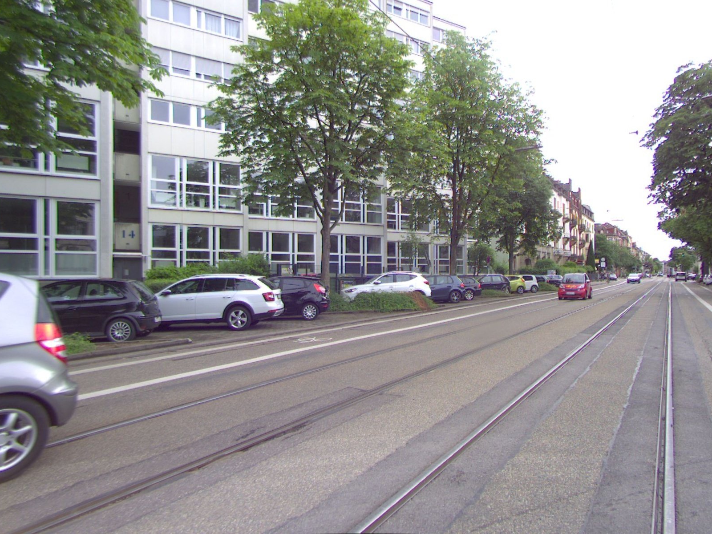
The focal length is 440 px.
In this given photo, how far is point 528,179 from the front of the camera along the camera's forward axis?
119ft

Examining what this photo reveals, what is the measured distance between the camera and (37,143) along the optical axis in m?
10.8

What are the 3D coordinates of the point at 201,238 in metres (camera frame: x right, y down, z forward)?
(-10.74, -1.88, 30.94)

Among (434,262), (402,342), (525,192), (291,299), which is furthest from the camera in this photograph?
(434,262)

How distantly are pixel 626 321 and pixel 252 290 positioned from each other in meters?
10.4

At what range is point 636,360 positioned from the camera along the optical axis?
6924mm

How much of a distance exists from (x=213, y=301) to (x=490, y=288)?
20925mm

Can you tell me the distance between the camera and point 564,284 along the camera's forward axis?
83.8ft

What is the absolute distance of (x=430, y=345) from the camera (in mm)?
8350

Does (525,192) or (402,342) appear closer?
(402,342)

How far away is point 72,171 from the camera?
55.4 feet

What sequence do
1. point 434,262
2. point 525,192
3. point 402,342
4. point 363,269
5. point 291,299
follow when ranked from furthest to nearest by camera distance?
point 434,262 → point 525,192 → point 363,269 → point 291,299 → point 402,342

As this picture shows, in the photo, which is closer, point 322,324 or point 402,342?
point 402,342

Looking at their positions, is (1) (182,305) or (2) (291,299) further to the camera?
(2) (291,299)

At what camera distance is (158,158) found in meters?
26.9

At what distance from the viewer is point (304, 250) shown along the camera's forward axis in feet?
102

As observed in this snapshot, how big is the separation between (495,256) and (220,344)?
52391 mm

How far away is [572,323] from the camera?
11.6 meters

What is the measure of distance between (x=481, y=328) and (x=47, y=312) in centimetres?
908

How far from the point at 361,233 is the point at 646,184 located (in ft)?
78.0

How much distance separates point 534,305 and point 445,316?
17.4 feet

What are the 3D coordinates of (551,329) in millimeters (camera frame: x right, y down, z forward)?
(4744, 1461, 10509)

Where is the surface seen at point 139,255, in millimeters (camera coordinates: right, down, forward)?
(-11771, -624, 24275)
